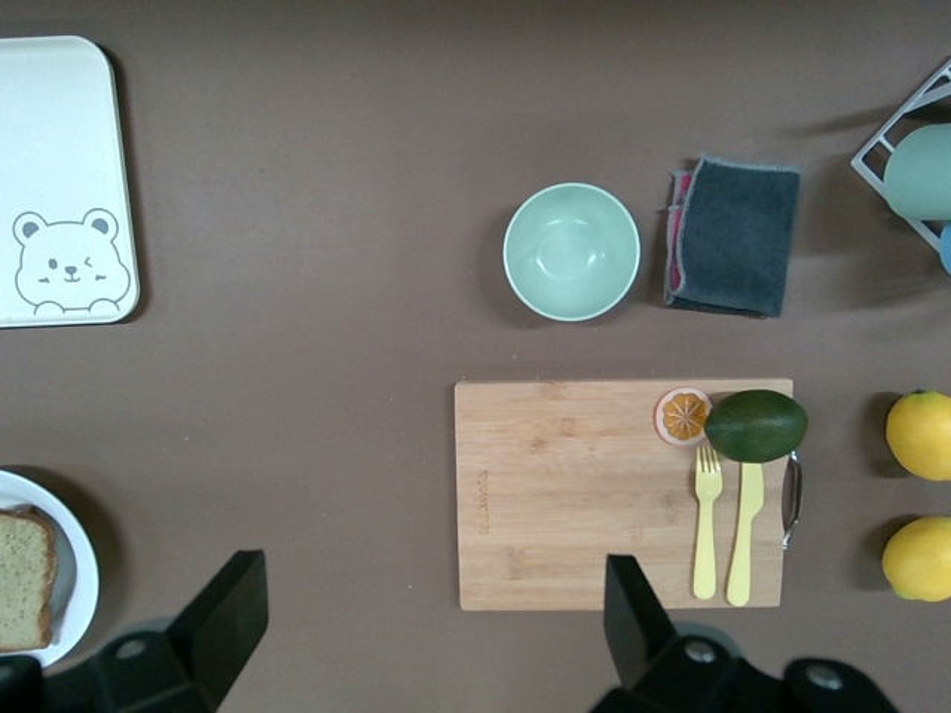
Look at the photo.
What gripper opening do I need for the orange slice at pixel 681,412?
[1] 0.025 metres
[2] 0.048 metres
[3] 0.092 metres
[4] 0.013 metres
[2]
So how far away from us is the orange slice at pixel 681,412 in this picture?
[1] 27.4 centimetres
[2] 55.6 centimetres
[2]
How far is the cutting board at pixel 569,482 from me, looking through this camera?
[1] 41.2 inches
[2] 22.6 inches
[2]
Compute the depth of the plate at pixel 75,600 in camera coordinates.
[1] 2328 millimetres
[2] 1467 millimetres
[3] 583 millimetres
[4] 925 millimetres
[3]
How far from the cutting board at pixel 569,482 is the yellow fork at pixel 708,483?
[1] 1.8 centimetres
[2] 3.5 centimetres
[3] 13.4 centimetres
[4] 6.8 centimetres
[3]
